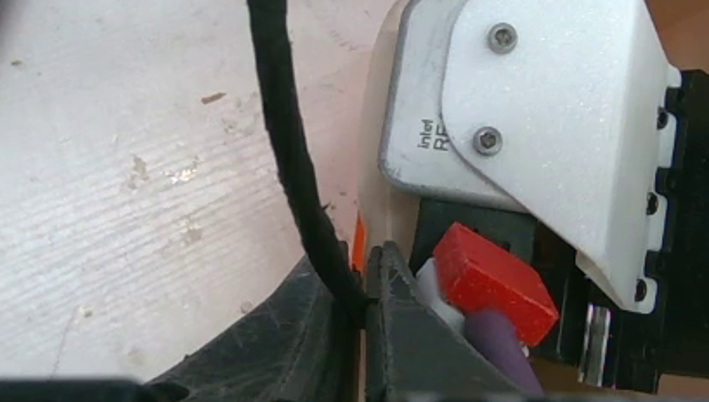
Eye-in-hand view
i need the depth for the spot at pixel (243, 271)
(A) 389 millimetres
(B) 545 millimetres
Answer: A
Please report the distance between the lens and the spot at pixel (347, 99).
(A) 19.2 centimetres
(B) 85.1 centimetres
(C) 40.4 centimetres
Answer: C
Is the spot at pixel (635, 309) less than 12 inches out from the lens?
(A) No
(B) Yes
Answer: B
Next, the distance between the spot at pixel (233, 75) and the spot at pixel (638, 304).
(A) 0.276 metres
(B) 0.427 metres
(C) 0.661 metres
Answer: A
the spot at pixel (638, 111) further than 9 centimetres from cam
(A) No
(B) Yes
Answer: B
